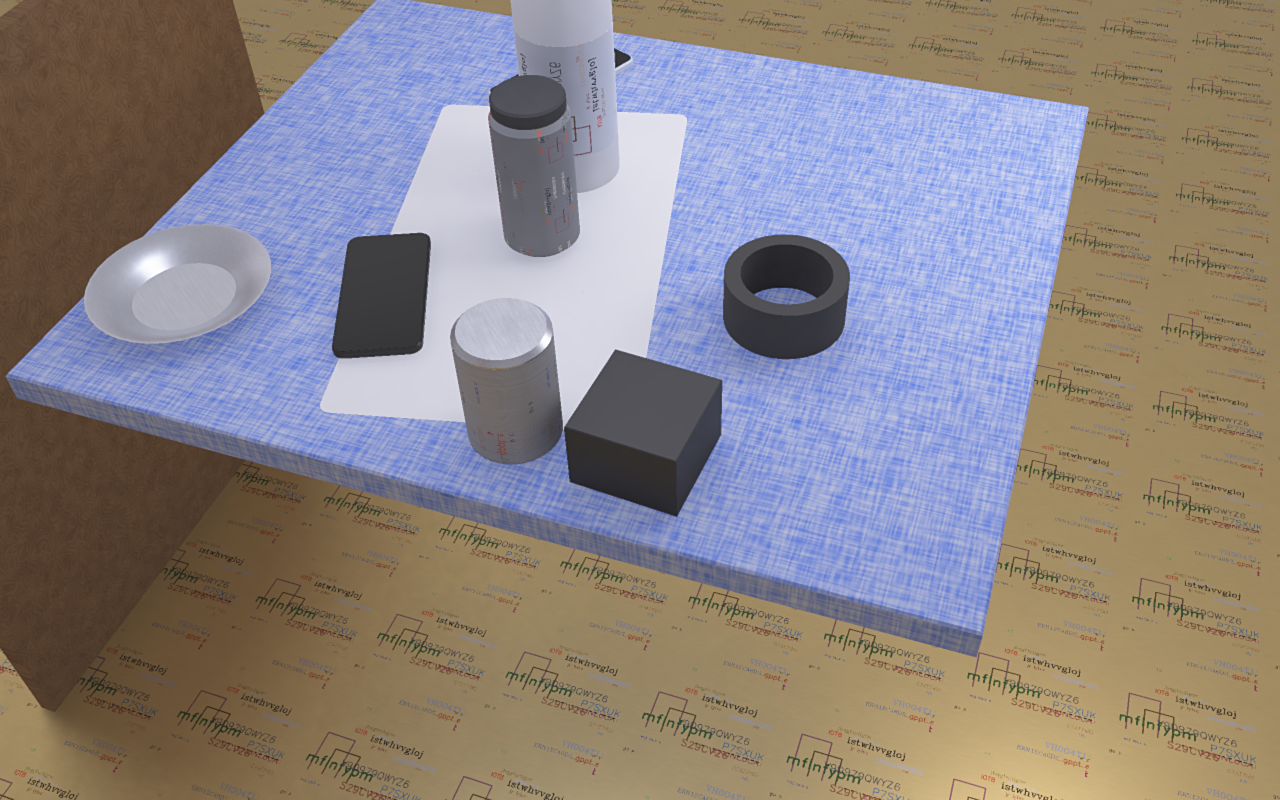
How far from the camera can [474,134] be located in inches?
50.38

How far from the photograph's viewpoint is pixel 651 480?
91.0cm

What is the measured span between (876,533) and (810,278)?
0.26 metres

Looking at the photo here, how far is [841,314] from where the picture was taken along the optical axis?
1.04m

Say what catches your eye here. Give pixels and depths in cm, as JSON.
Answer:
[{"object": "phone", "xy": [383, 296], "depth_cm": 109.7}, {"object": "can", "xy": [508, 380], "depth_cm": 90.0}]

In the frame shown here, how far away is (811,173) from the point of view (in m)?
1.22

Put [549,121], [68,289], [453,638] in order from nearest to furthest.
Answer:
1. [549,121]
2. [68,289]
3. [453,638]

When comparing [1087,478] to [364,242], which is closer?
[364,242]

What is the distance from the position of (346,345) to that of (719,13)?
6.117ft

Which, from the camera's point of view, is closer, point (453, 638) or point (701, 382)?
point (701, 382)

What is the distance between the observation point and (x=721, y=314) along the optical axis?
3.546 ft

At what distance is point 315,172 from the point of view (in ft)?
4.08

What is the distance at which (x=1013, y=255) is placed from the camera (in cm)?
112.3

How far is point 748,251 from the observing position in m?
1.06

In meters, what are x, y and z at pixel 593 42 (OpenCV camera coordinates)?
(-0.040, -0.310, 1.103)

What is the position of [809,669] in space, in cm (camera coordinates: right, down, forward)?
(21.0, 33.4, 157.4)

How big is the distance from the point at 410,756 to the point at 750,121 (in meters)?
0.83

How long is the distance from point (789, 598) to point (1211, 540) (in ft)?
3.39
